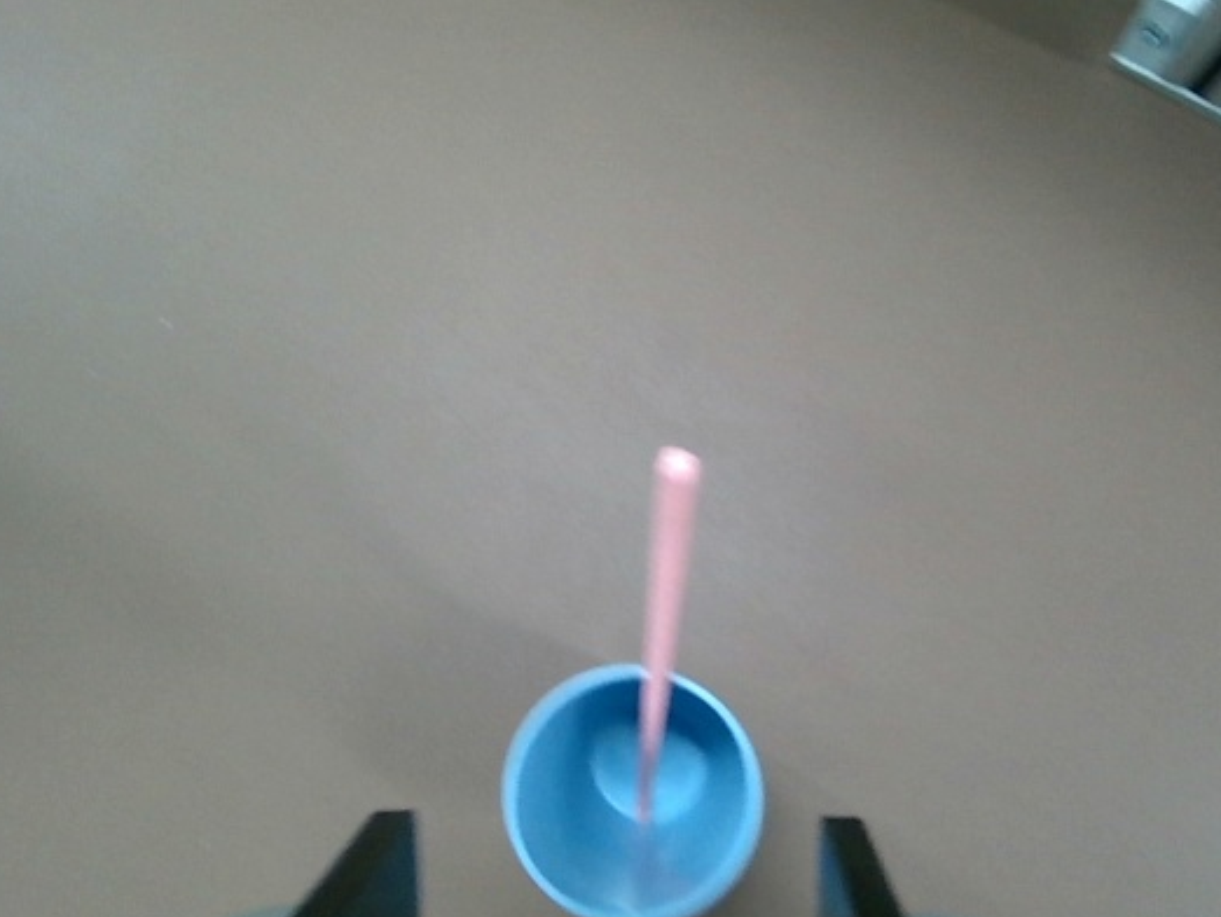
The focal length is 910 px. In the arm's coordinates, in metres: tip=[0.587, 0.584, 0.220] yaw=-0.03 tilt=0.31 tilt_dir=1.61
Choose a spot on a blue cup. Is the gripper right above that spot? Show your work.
Blue cup: pixel (546, 801)
Where the gripper would land: (667, 772)
Offset right in the picture ~ -0.040 m
Offset up in the picture ~ -0.005 m
Picture right, in the arm's axes = (cos(yaw), sin(yaw)) = (cos(-0.03), sin(-0.03)) = (1.000, -0.030)
Picture up, in the arm's axes = (-sin(yaw), cos(yaw)) = (0.030, 1.000)
Move = offset right * picture right + offset up * picture up = -0.040 * (1.000, -0.030) + (-0.005) * (0.030, 1.000) = (-0.040, -0.004) m
Goal = tip + move = (0.587, 0.584) + (-0.040, -0.004) = (0.547, 0.580) m
Length of the move = sqrt((-0.040)**2 + (-0.004)**2) = 0.040 m
Lined up (within 0.02 m)? 0.040 >= 0.02, so no
